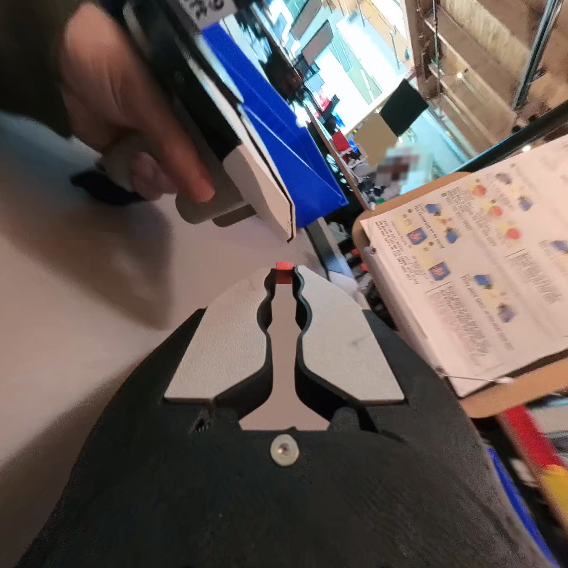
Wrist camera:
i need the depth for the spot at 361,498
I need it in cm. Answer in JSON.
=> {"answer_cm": 4.4}
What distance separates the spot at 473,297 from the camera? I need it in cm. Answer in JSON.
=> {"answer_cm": 34.8}
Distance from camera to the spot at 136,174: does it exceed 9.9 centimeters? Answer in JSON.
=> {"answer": true}
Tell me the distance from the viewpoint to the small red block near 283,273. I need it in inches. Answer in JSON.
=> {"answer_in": 5.3}
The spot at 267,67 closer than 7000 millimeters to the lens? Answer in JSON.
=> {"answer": true}
